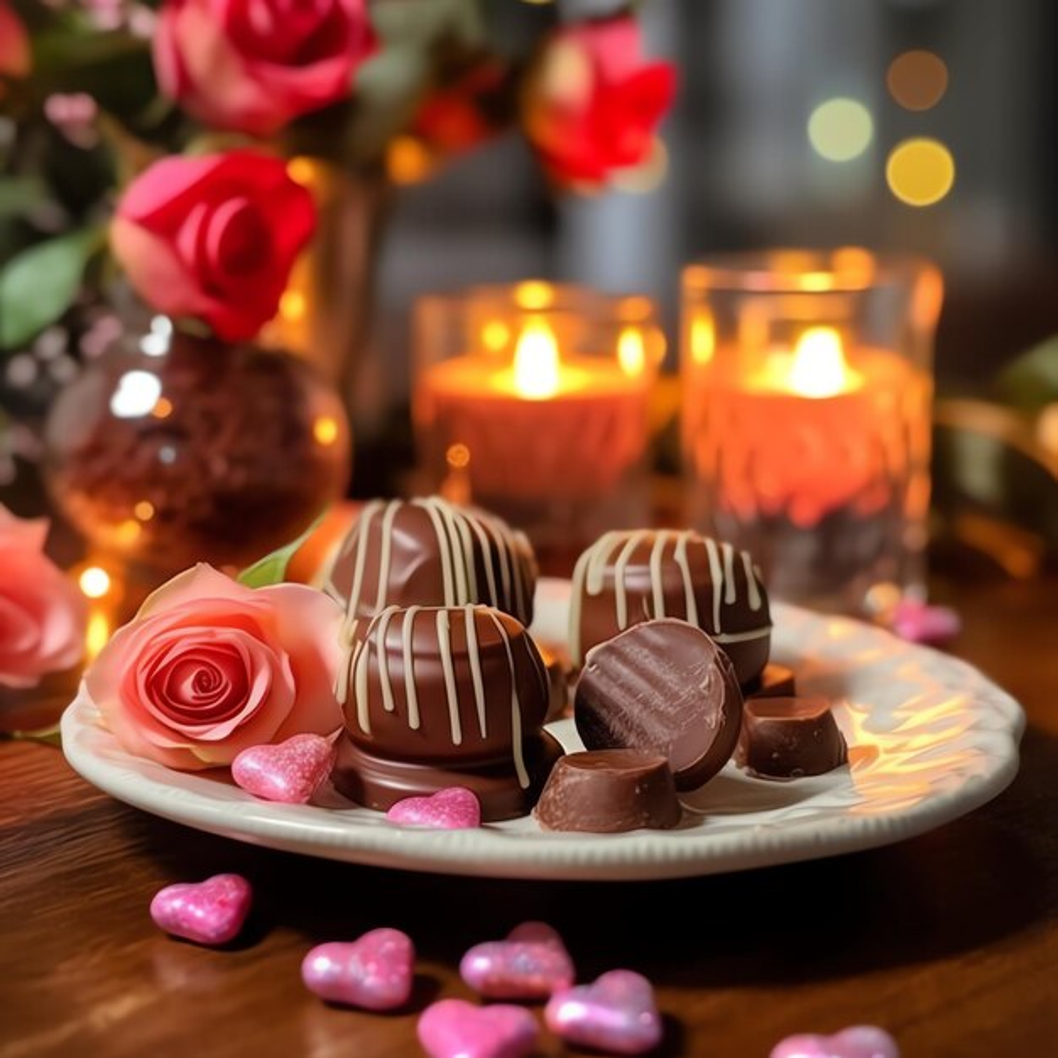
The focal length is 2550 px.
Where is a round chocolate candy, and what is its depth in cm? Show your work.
Pixel: (431, 560)
Opposite edges: (333, 558), (534, 563)
Apparent span = √((534 - 333)² + (563 - 558)²) = 201 px
Actual span ≈ 4.0 cm
Depth = focal length × actual span / apparent span = 2550 × 4.0 / 201 = 50.7 cm
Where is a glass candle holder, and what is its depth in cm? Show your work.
Pixel: (813, 418)
Opposite edges: (790, 252), (840, 610)
Apparent span = √((840 - 790)² + (610 - 252)²) = 361 px
Actual span ≈ 9.1 cm
Depth = focal length × actual span / apparent span = 2550 × 9.1 / 361 = 64.3 cm
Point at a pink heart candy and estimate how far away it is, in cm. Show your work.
Pixel: (364, 970)
Opposite edges: (301, 976), (413, 967)
Apparent span = √((413 - 301)² + (976 - 967)²) = 112 px
Actual span ≈ 1.8 cm
Depth = focal length × actual span / apparent span = 2550 × 1.8 / 112 = 41.0 cm
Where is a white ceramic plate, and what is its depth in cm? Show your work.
Pixel: (725, 823)
Opposite edges: (76, 769), (1016, 742)
Apparent span = √((1016 - 76)² + (769 - 742)²) = 940 px
Actual span ≈ 16.2 cm
Depth = focal length × actual span / apparent span = 2550 × 16.2 / 940 = 43.9 cm
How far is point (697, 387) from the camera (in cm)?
65.6
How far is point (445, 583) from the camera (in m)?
0.50
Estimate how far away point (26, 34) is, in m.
0.61
